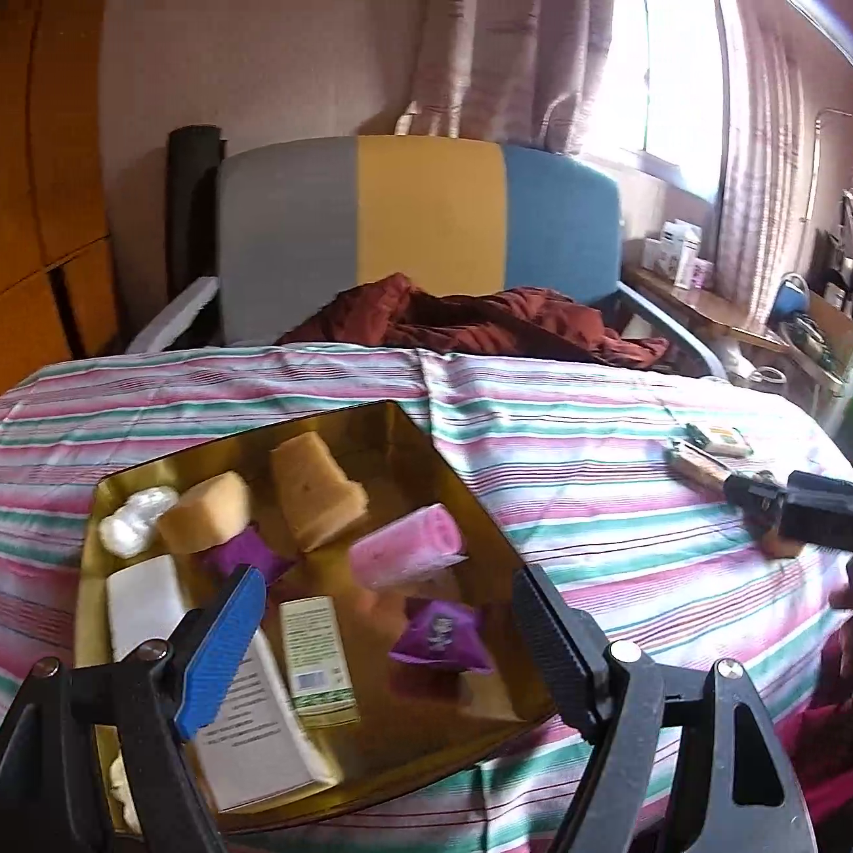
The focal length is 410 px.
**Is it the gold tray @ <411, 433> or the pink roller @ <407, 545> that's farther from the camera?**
the gold tray

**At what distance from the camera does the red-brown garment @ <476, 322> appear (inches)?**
25.3 inches

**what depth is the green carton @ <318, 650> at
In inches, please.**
8.0 inches

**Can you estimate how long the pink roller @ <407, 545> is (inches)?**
2.9 inches

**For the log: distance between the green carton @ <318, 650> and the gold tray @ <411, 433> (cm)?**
19.2 centimetres

